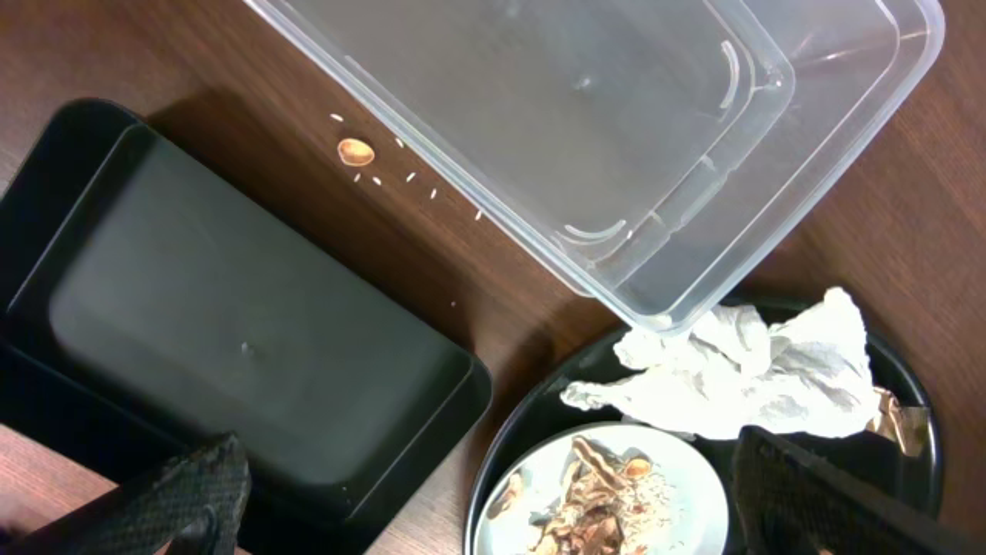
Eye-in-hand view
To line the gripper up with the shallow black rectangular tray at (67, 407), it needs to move 10.3 inches left.
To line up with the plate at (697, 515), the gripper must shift right.
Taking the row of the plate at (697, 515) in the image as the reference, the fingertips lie above it.
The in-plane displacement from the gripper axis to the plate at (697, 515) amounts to 5.9 inches right and 9.7 inches down.
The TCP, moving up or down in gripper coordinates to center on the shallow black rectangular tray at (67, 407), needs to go 5.2 inches down.
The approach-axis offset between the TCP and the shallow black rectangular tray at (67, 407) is 6.5 inches.
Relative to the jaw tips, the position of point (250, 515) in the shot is lower.
